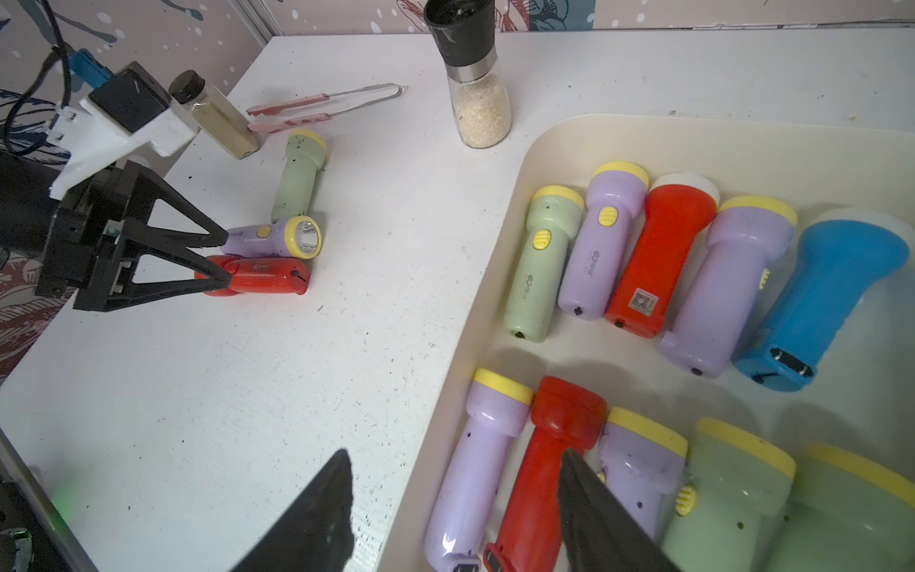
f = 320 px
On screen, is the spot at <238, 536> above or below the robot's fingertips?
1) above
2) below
2) below
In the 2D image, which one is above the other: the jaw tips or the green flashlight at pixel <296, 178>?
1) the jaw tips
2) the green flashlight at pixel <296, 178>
2) the green flashlight at pixel <296, 178>
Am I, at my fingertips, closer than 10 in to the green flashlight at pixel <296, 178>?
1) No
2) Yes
1) No
